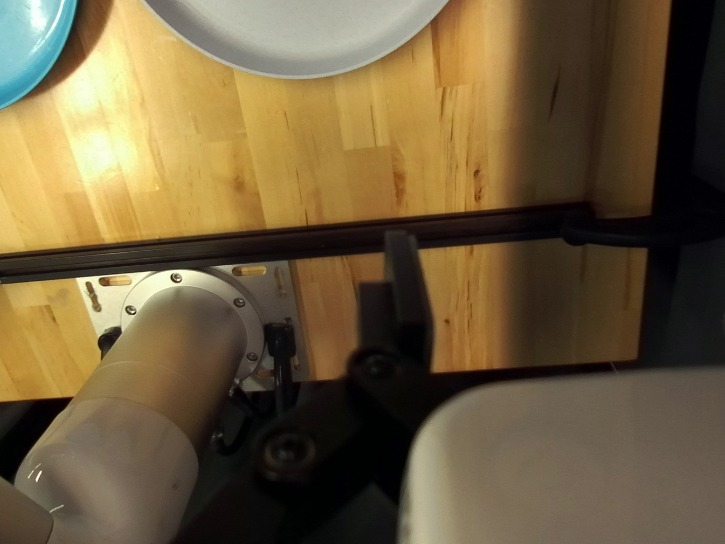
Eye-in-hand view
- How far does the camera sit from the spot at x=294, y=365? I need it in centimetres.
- ~52.2 centimetres
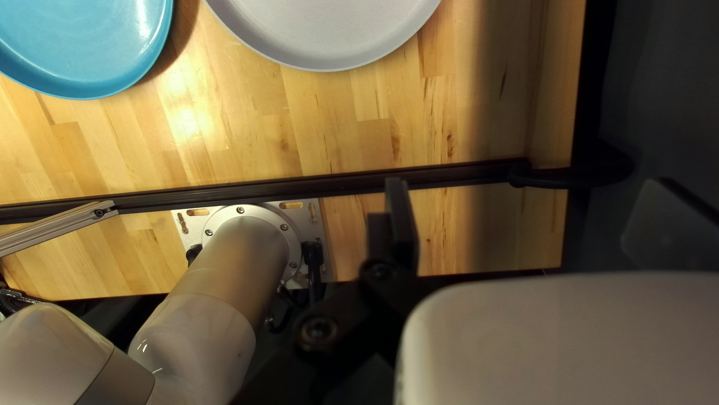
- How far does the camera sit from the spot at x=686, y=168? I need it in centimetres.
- ~36.5 centimetres
